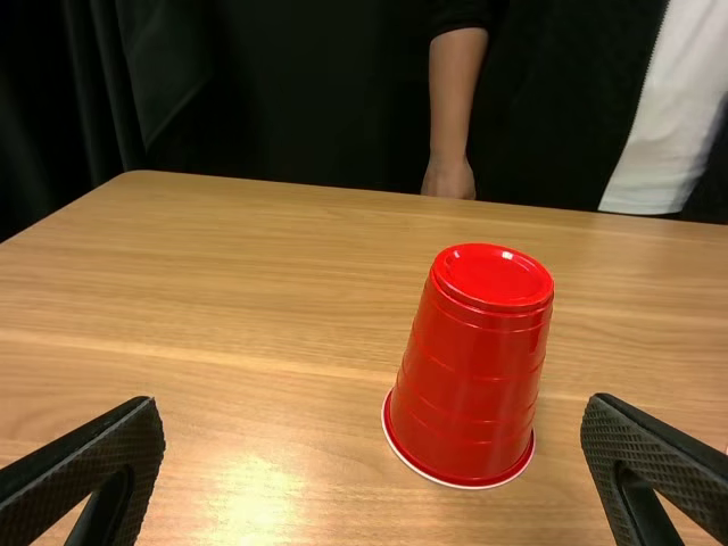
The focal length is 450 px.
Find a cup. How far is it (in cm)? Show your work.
Location: (458, 410)
Edge pixels: (451, 484), (481, 244)
Size in the image = √((481 - 451)² + (484 - 244)²) = 242 px
Actual size ≈ 13.5 cm
Distance = focal length × actual size / size in the image = 450 × 13.5 / 242 = 25.1 cm
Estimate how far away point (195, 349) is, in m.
0.328
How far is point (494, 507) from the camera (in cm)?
23.8
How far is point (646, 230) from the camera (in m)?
0.562
